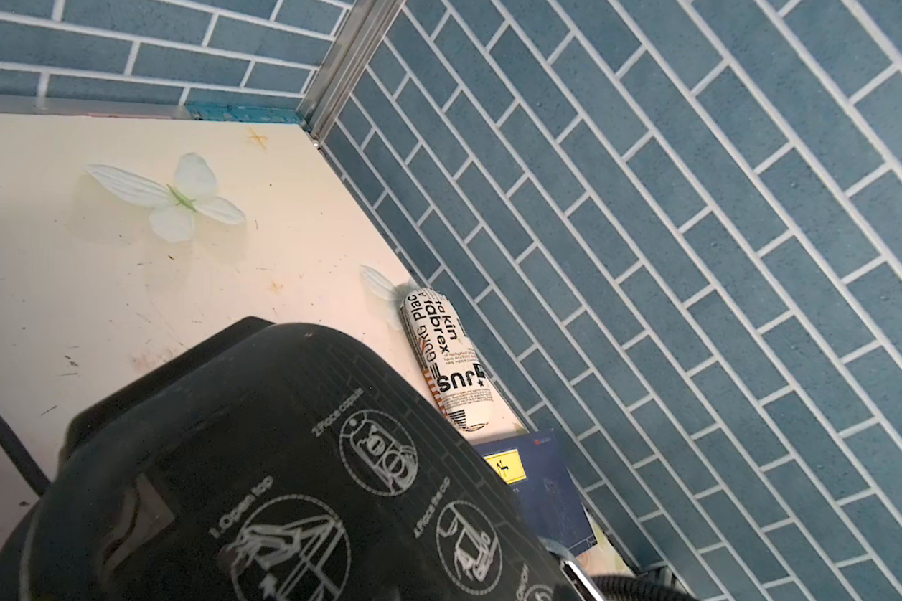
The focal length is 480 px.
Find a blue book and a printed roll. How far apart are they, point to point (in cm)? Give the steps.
Blue book: at (524, 457), depth ≈ 53.0 cm
Printed roll: at (458, 380), depth ≈ 49.0 cm
Offset across the image ≈ 11.1 cm
Depth offset = 53.0 - 49.0 = 4.0 cm
Straight-line distance = √(offset across the image² + depth offset²) = √(11.1² + 4.0²) = 11.8 cm
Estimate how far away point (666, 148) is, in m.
0.478
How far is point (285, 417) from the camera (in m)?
0.108
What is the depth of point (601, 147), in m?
0.504
